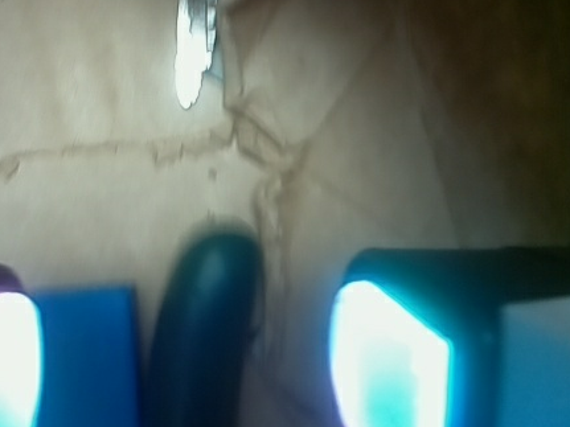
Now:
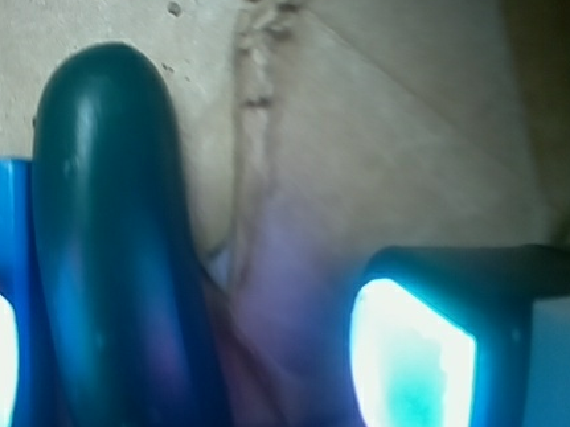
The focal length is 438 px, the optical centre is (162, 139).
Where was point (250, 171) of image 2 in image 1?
[271, 284]
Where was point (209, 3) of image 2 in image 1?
[235, 167]
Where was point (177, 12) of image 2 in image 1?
[215, 174]
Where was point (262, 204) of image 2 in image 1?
[281, 304]
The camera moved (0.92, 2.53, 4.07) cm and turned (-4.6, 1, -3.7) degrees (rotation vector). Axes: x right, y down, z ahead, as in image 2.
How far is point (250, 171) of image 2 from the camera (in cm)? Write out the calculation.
Same point in image 1: (271, 284)
Lens distortion: small
Corrected for the turn = (271, 284) rotated by (4.6, -1, 3.7) degrees = (252, 252)
Shift in y = 252 - 171 = 81 px
Pixels from centre = 252 - 139 = 113 px
Depth = (focal length × move down - pixels from centre × move ahead) / shift = (438 × 2.53 - 113 × 4.07) / 81 = (1108.14 - 459.91) / 81 = 648.23 / 81 = 8.0 cm
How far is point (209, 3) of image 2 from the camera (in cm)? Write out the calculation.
Same point in image 1: (235, 167)
Lens distortion: small
Corrected for the turn = (235, 167) rotated by (4.6, -1, 3.7) degrees = (226, 136)
Shift in y = 136 - 3 = 133 px
Pixels from centre = 136 - 139 = -3 px
Depth = (focal length × move down - pixels from centre × move ahead) / shift = (438 × 2.53 - (-3) × 4.07) / 133 = (1108.14 - (-12.21)) / 133 = 1120.35 / 133 = 8.4 cm
